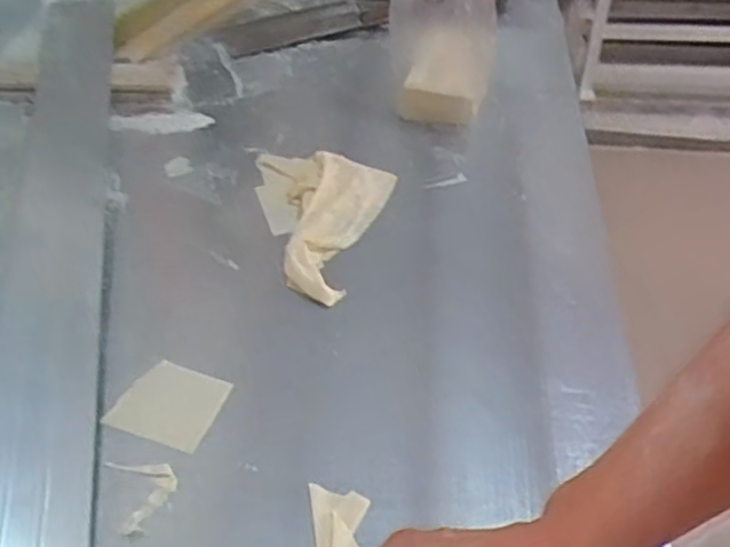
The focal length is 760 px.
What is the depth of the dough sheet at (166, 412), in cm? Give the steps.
Edges: (101, 421), (233, 385)
True size: about 11.9 cm
Size in pixels = sqrt((233 - 101)^2 + (421 - 385)^2) = 137 px
Distance from the camera = focal length * true size / size in pixels = 760 * 11.9 / 137 = 66.0 cm
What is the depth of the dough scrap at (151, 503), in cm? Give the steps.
Edges: (141, 464), (140, 534)
True size: about 5.5 cm
Size in pixels = sqrt((141 - 140)^2 + (534 - 464)^2) = 70 px
Distance from the camera = focal length * true size / size in pixels = 760 * 5.5 / 70 = 59.7 cm
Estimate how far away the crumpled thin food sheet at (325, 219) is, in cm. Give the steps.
Edges: (327, 151), (328, 307)
True size: about 17.0 cm
Size in pixels = sqrt((328 - 327)^2 + (307 - 151)^2) = 156 px
Distance from the camera = focal length * true size / size in pixels = 760 * 17.0 / 156 = 82.8 cm
